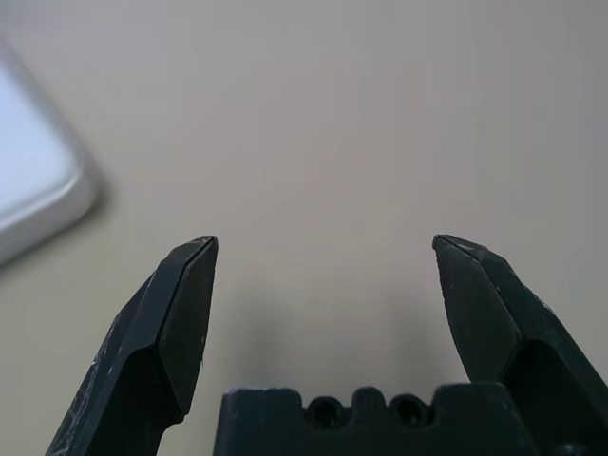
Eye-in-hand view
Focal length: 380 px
Length of the straight line joining the spot at 35,368 and the pencil case at 34,180 (metres)? Leave out the unit. -> 0.083
The spot at 29,245 and the spot at 592,101: how much farther off is the second one (metres)? Leave out the unit. -> 0.130
Taking depth into account, what's the distance between the spot at 190,28 and the spot at 557,142 (metres)? Leave out the unit. -> 0.263
Does the gap between the lens and the pencil case at 34,180 exceed 0.1 m? -> yes
What is the true 3D distance from the spot at 592,101 to the spot at 177,244 (metres)? Leave out the unit. -> 0.331
Guess how far the spot at 190,28 is from the lens. (in metres) Leave out the unit. -> 0.234
Looking at this photo, what's the depth of the spot at 557,142 (metres)? Leave out the unit. -> 0.266
the spot at 358,281 further than 0.3 m from cam -> no
